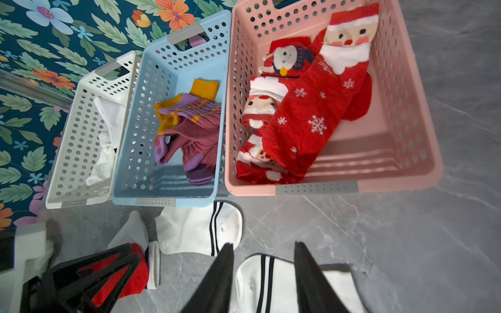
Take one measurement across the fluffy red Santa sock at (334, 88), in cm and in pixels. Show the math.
True size ~ 7.3 cm
Edge pixels: (306, 71), (352, 99)
Apparent size = sqrt((352 - 306)**2 + (99 - 71)**2) = 54 px
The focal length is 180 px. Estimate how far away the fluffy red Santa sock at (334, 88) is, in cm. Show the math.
Distance = focal length * true size / apparent size = 180 * 7.3 / 54 = 24.3 cm
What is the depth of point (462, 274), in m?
0.182
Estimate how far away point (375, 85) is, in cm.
25.8
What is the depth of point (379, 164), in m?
0.230
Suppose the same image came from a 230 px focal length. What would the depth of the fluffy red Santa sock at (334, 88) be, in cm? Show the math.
Distance = focal length * true size / apparent size = 230 * 7.3 / 54 = 31.1 cm
